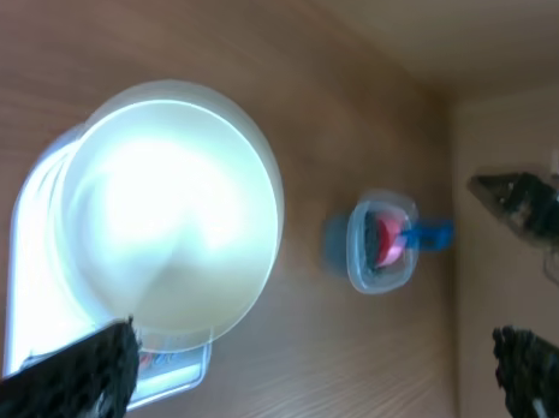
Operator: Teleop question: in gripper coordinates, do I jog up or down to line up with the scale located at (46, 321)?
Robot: Down.
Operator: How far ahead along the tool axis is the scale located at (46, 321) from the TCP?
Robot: Approximately 5.0 in.
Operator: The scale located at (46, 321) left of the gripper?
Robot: Yes.
